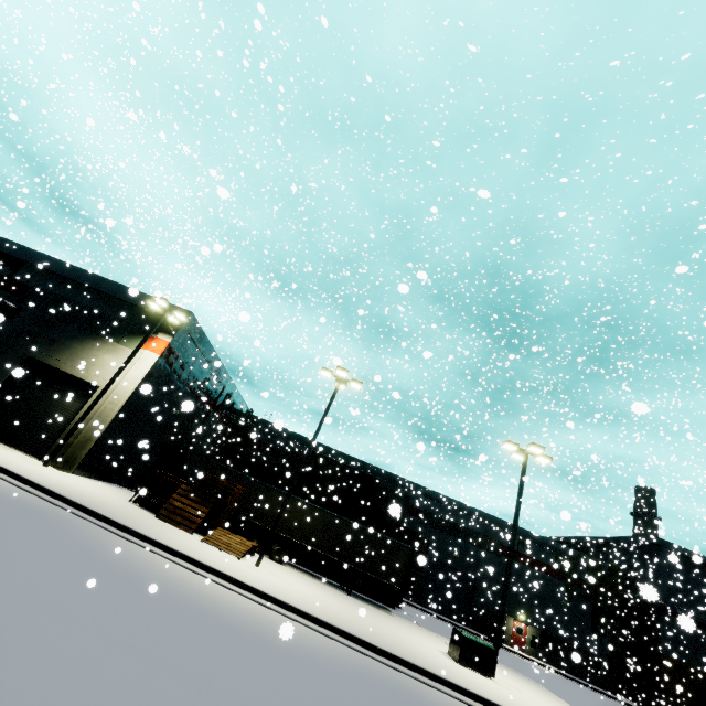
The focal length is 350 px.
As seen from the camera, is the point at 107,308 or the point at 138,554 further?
the point at 107,308

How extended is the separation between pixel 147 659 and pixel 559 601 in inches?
1758

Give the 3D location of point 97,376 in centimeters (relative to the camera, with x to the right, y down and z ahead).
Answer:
(-1508, 140, 2084)

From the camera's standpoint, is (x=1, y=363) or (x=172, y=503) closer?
(x=172, y=503)

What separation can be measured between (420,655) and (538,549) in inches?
1307

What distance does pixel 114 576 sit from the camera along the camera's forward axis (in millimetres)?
7863

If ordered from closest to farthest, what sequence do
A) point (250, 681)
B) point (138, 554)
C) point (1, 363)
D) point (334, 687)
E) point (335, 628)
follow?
point (250, 681) < point (334, 687) < point (138, 554) < point (335, 628) < point (1, 363)

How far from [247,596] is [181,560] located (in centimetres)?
250

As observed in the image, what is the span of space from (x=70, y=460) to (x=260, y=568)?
1179 centimetres

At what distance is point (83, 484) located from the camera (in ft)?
53.9

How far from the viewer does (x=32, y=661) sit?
13.5 feet

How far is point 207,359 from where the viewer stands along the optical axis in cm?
2725

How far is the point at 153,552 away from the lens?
11305 mm

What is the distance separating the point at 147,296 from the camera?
23.3 meters

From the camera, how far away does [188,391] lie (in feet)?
87.6

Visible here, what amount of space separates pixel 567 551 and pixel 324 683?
41792 mm

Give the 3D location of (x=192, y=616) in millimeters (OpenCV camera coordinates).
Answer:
(-3453, 5660, 7594)

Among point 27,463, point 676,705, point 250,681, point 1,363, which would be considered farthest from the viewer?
point 676,705

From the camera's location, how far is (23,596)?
5406 millimetres

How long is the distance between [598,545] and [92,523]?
5929 cm

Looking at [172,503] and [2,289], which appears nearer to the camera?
[172,503]

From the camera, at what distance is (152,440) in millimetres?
24625

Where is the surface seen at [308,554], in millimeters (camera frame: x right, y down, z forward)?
(-2606, 11745, 20594)
